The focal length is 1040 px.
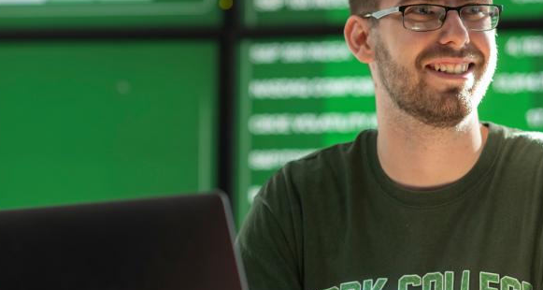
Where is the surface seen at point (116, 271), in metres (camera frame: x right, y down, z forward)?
(-0.16, 0.13, 1.07)

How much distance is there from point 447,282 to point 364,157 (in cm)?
26

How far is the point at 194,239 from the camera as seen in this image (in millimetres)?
1035

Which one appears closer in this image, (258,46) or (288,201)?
(288,201)

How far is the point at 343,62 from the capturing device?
2.53 meters

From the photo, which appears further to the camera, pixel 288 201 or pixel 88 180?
pixel 88 180

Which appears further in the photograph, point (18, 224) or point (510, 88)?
point (510, 88)

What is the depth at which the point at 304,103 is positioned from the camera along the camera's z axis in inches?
99.6

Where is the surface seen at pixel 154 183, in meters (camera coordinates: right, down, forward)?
(-0.29, 0.10, 2.55)

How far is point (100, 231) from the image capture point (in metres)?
1.07

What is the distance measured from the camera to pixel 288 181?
165cm

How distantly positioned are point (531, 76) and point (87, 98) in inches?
42.7

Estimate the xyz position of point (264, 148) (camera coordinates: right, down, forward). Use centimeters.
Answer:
(-2, 1, 254)

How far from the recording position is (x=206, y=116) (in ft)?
8.37

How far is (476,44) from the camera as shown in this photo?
61.0 inches

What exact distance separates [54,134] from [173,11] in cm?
43

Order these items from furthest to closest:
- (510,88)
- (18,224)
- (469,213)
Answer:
1. (510,88)
2. (469,213)
3. (18,224)

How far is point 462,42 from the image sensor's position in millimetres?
1534

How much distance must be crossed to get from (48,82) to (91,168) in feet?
0.80

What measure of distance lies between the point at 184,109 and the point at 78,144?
0.91ft

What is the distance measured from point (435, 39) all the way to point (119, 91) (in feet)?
3.95

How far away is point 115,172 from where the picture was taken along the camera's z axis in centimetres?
256

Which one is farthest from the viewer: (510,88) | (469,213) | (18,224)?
(510,88)
